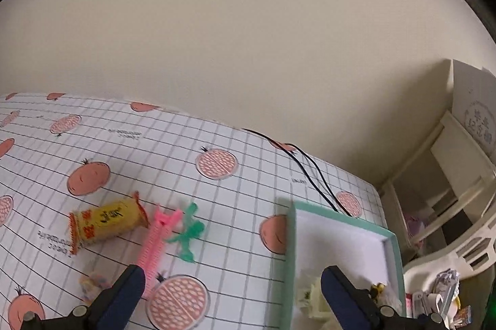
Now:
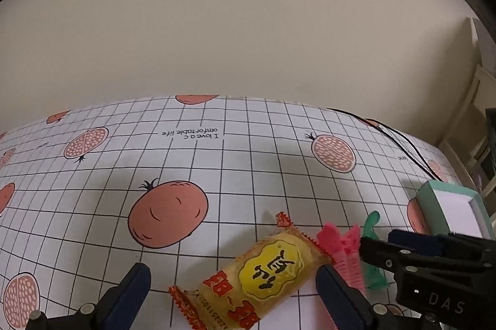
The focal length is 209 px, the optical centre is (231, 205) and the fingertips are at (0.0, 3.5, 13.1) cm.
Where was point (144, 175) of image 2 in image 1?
[86, 155]
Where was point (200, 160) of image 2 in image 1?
[118, 152]
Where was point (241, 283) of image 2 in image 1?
[94, 216]
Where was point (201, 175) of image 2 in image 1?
[114, 161]
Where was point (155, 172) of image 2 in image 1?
[92, 154]
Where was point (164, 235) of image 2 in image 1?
[81, 189]
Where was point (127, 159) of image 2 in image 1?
[82, 143]
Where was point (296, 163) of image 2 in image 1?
[176, 166]
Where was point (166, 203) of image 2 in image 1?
[89, 173]
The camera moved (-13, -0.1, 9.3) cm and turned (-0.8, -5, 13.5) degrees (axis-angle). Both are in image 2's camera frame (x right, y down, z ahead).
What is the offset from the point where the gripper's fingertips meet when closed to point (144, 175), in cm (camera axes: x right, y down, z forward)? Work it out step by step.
In image 1: (86, 155)
Lens distortion: too large to triangulate
Depth ≈ 18.3 cm
Right of the camera ≈ -8.2 cm
Down from the camera ≈ -2.8 cm
Offset = (right, down, depth) - fingertips = (-8.2, -2.8, 18.3) - (0.0, 3.5, 13.1) = (-8.2, -6.3, 5.2) cm
Between the fingers? no
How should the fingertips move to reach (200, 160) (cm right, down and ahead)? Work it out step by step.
In image 1: (118, 152)
Lens distortion: too large to triangulate
Depth ≈ 19.5 cm
Right of the camera = (x - centre x) * depth / focal length = (200 - 231) * 19.5 / 209 = -2.9 cm
Down from the camera = (y - centre y) * depth / focal length = (160 - 205) * 19.5 / 209 = -4.2 cm
Offset = (right, down, depth) - fingertips = (-2.9, -4.2, 19.5) - (0.0, 3.5, 13.1) = (-2.9, -7.7, 6.4) cm
Between the fingers? no
